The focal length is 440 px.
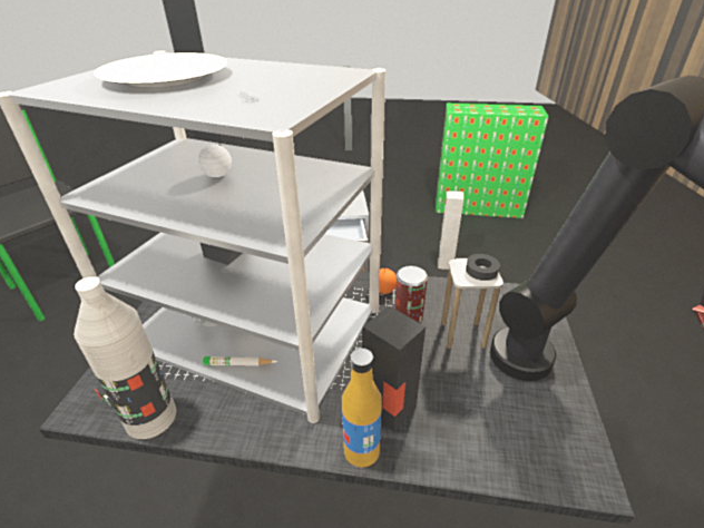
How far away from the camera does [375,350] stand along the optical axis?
2.250 ft

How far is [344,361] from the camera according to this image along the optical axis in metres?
0.89

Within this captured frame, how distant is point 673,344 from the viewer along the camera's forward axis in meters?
1.90

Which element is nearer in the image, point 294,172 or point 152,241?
point 294,172

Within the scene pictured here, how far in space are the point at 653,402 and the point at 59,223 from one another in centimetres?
197.8

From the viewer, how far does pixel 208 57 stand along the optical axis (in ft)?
2.43

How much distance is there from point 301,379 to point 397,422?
0.667 ft

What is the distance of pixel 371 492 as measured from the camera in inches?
55.40

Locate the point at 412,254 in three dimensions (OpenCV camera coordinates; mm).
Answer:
(345, -53, 2479)

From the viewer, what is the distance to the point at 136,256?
2.917 ft

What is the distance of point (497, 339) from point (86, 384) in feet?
2.69

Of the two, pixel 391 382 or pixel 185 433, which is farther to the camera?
pixel 185 433

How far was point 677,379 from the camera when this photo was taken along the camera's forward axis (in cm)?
175.2

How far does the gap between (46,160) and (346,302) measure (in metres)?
2.00

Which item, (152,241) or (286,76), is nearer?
(286,76)

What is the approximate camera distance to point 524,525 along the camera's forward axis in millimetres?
1323

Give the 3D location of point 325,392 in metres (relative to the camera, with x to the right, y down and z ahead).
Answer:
(-0.049, 0.242, 0.822)
